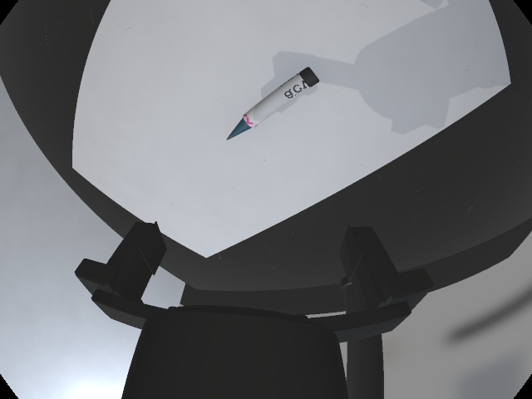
### I need to know whether the spot at (398, 238) is less than 100 millimetres from the hand's fingertips.
no

### How far ahead of your fingertips is the marker, counting only the way the gripper faces?
85 millimetres

### Where does the marker sit laterally compared with the fingertips?
16 millimetres right

